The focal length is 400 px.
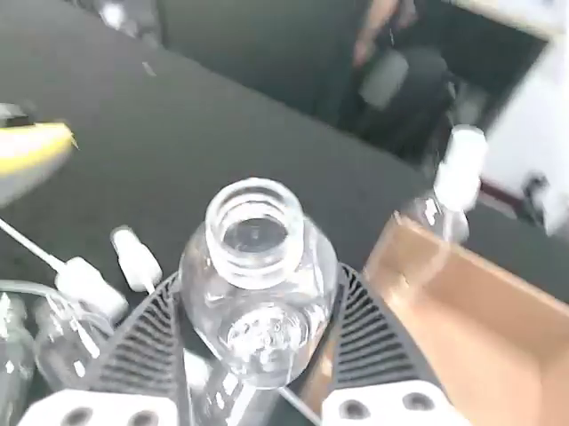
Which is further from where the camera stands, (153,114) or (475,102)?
(475,102)

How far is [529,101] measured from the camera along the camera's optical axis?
4.590 ft

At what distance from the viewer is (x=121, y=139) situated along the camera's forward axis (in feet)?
1.241

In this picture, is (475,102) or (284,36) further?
(475,102)

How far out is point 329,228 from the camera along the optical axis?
1.270ft

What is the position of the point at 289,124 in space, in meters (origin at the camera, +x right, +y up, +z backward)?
(0.011, 0.101, -0.477)

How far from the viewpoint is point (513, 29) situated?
1284mm

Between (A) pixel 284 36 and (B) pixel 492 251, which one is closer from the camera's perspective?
(B) pixel 492 251

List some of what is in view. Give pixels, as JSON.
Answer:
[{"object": "open bottle", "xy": [256, 267]}]

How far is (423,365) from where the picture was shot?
0.284ft

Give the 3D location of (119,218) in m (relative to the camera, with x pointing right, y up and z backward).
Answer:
(-0.125, -0.007, -0.315)

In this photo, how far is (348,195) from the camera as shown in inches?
16.66

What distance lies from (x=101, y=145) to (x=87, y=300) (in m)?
0.170

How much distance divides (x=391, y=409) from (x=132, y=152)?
345 mm

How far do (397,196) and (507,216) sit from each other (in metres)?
0.111

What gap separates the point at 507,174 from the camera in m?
1.514

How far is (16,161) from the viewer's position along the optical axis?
0.550 feet

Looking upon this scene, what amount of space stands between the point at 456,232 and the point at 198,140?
25.4 centimetres
